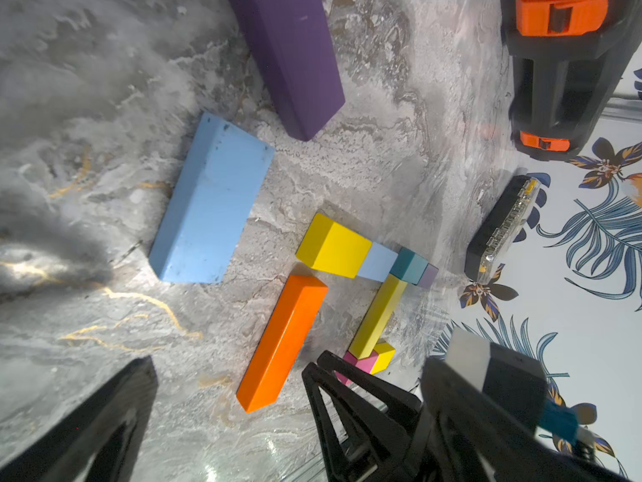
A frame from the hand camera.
Query: Left or right: which way must the jaws travel to line up with the small yellow block at column 385, row 351?
A. left
B. right
Result: B
Query: Along the gripper's axis, how far is the teal block at column 410, row 265 ahead of the jaws?
A. 174 millimeters
B. 123 millimeters
Result: A
Query: Camera-to-small yellow block at column 385, row 351 range?
A. 1469 millimeters
B. 357 millimeters
C. 725 millimeters
Result: B
Query: Measure the sideways offset of the light blue block at column 228, row 161 from the jaws.
A. left 22 millimeters
B. right 22 millimeters
Result: A
Query: Project the fingertip-to-light blue block at column 228, row 161 vector onto the approach axis: how long is it?
A. 146 millimeters
B. 279 millimeters
C. 40 millimeters
D. 76 millimeters
Result: C
Query: How far across, left or right, is the teal block at column 410, row 265 from the jaws?
A. right 125 millimeters
B. left 125 millimeters
Result: A
Query: Point the gripper at the light blue block at column 228, row 161: going by the camera picture, up or down?
A. down
B. up
Result: B
